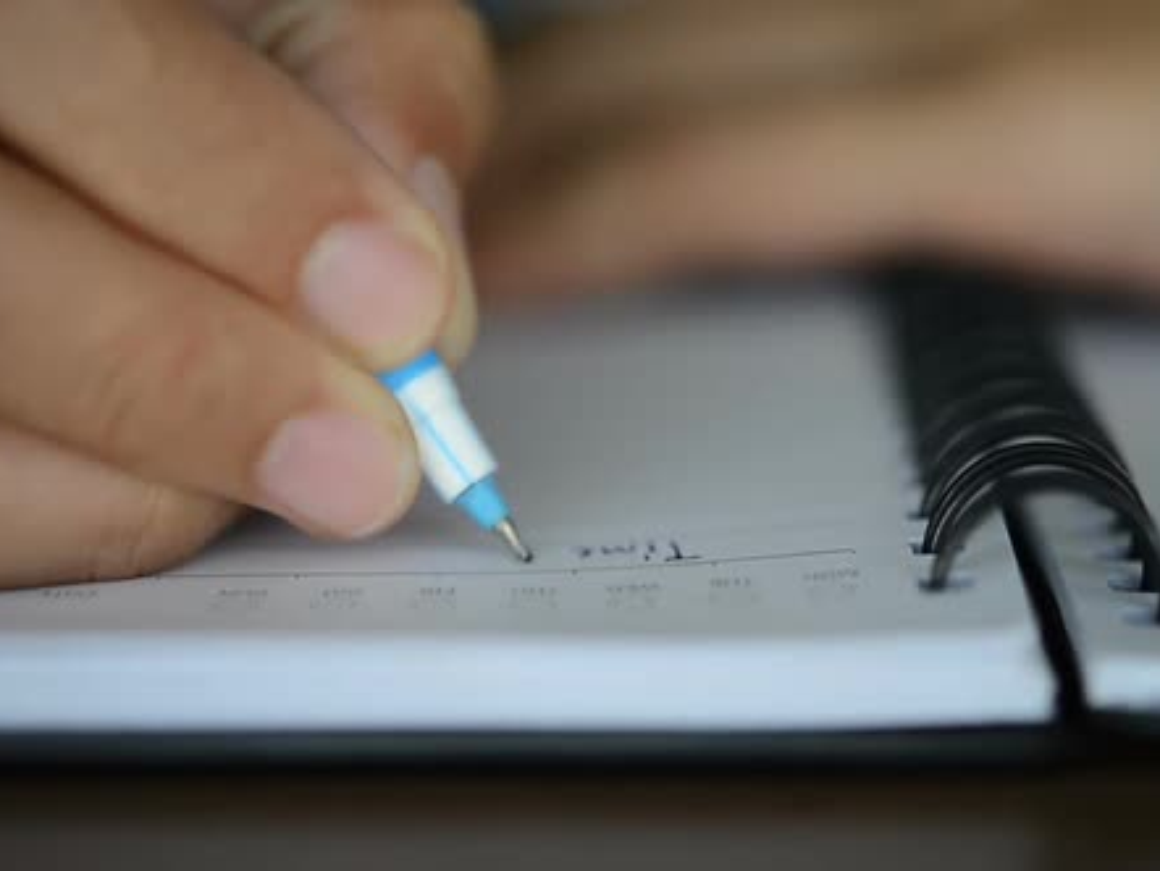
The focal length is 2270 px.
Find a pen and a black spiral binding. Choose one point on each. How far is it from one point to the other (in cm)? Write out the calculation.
Pen: at (452, 447), depth: about 23.4 cm
Black spiral binding: at (1003, 421), depth: about 24.3 cm
Difference across the image: about 5.8 cm
Depth difference = 24.3 - 23.4 = 0.9 cm
Total distance = sqrt(difference across the image^2 + depth difference^2) = sqrt(5.8^2 + 0.9^2) = 5.9 cm
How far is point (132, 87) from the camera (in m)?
0.212
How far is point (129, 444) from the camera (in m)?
0.223
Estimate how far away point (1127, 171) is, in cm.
33.0
